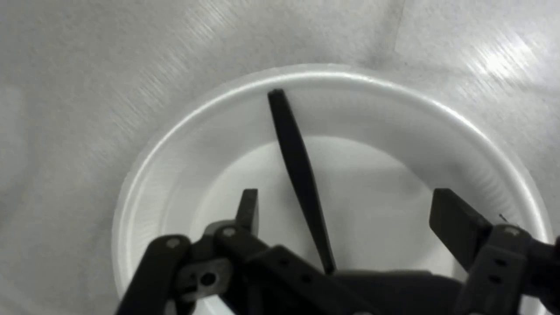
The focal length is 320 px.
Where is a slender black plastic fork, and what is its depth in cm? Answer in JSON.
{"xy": [290, 140], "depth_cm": 15.3}
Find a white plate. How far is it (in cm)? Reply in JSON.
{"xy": [395, 147], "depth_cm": 16.5}
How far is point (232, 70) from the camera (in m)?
0.175
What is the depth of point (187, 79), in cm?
17.9
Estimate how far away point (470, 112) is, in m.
0.166
